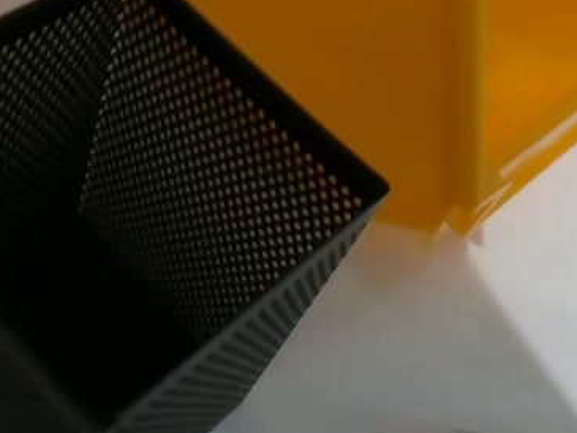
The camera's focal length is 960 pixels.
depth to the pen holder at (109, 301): 10in.
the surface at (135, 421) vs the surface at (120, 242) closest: The surface at (135, 421).
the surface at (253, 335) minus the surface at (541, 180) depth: -6in.
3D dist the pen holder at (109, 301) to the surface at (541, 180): 6in.
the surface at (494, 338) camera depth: 12in.
